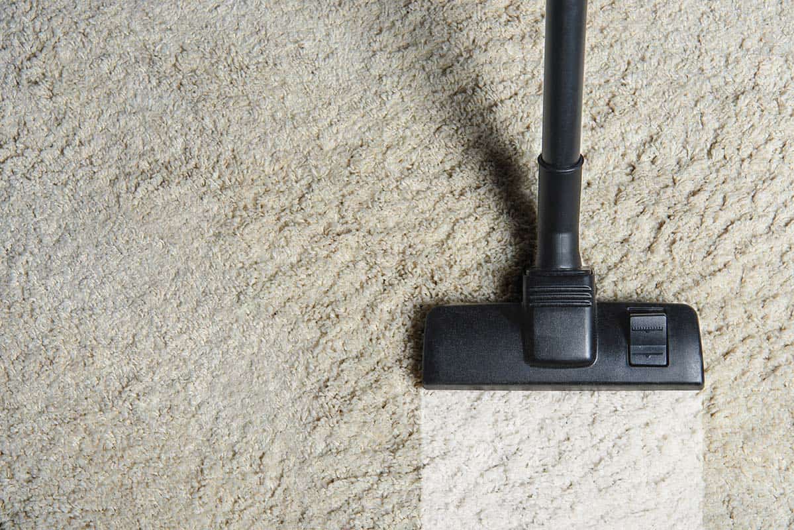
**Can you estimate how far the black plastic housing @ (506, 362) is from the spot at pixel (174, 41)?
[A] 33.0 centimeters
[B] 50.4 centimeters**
B

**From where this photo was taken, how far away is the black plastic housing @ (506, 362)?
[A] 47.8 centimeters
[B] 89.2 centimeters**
B

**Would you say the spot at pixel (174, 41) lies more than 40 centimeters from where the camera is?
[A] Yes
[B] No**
A

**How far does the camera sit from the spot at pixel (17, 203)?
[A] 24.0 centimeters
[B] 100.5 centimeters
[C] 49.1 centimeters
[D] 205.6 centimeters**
B

